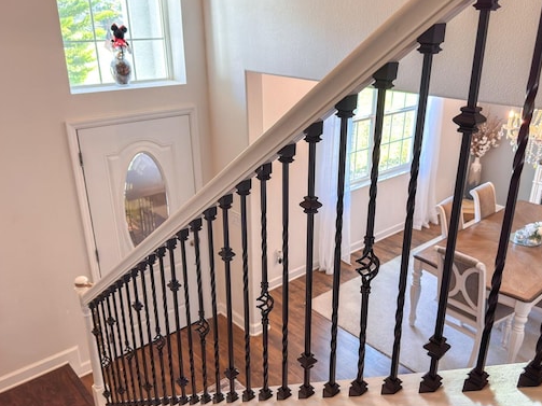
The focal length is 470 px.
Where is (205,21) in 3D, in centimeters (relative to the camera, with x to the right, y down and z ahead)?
(-52, -146, 380)

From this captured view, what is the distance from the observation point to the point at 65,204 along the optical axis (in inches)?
139

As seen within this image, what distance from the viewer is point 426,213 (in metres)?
6.41

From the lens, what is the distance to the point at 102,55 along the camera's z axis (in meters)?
3.63

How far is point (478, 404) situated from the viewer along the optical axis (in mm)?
807

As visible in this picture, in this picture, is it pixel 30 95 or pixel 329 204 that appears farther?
pixel 329 204

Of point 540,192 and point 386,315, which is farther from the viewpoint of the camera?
point 540,192

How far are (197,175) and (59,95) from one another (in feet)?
4.20

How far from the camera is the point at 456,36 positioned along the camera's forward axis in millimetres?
2092

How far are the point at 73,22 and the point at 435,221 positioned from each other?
509 centimetres

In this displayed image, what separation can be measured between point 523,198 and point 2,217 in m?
5.93

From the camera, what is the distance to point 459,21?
2066mm

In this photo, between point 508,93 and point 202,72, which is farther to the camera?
point 202,72

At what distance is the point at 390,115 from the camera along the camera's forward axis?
18.5 feet

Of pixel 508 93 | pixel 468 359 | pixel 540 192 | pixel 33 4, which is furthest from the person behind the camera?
pixel 540 192

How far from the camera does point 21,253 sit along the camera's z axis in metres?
3.42

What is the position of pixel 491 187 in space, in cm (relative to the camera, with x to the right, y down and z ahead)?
(220, -15, 457)

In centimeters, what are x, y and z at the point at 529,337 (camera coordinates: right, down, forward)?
(225, 117, 394)

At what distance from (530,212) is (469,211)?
156 cm

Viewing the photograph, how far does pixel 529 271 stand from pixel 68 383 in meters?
3.61

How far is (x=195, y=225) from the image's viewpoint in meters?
1.48

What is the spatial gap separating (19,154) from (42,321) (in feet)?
4.26

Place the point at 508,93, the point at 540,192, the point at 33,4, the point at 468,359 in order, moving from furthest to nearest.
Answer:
1. the point at 540,192
2. the point at 468,359
3. the point at 33,4
4. the point at 508,93
